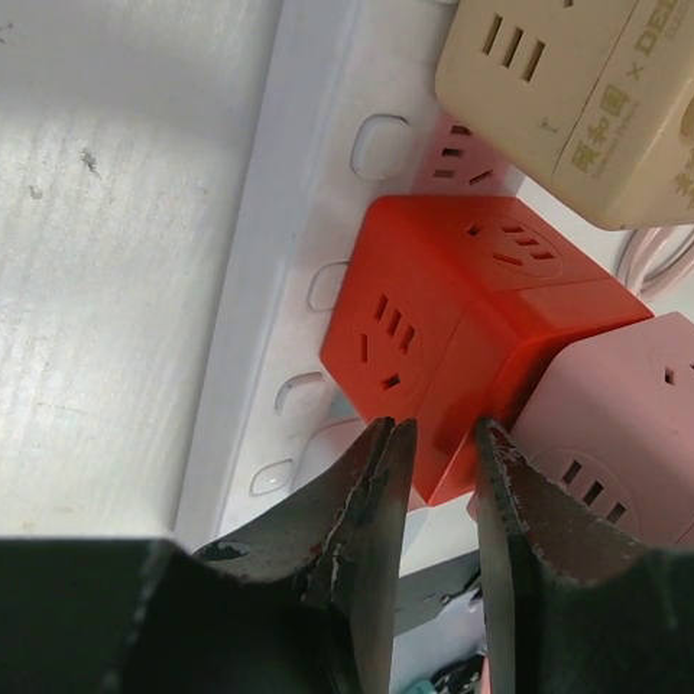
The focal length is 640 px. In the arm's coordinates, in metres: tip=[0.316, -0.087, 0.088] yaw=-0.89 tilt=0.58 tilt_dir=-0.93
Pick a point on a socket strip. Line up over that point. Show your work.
Socket strip: pixel (314, 217)
Spot straight below the gripper: (327, 276)
Offset right in the picture: about 0.000 m
Offset up in the picture: about 0.019 m
Picture right, in the arm's axes = (cos(yaw), sin(yaw)) = (cos(-0.89), sin(-0.89)) = (0.629, -0.777)
Picture up, in the arm's axes = (-sin(yaw), cos(yaw)) = (0.777, 0.629)
Move = offset right * picture right + offset up * picture up = 0.000 * (0.629, -0.777) + 0.019 * (0.777, 0.629) = (0.015, 0.012) m
Goal = tip + move = (0.316, -0.087) + (0.015, 0.012) = (0.331, -0.075) m
Length of the move = sqrt(0.015^2 + 0.012^2) = 0.019 m
Already lined up (within 0.02 m)? 0.019 < 0.02, so yes
